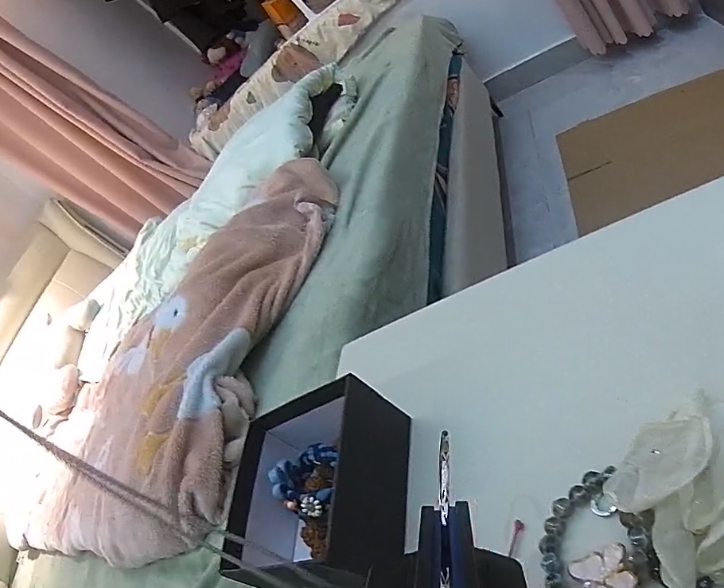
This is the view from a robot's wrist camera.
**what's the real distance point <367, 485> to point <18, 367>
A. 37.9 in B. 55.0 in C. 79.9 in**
C

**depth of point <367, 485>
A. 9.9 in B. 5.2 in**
A

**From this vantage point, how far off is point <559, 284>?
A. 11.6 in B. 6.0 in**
A

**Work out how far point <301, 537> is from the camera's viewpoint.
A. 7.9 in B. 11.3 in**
B

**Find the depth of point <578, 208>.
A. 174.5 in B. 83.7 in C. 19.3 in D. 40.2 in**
D

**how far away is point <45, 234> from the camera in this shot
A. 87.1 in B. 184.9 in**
A

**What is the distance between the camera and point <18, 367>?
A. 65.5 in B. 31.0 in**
A

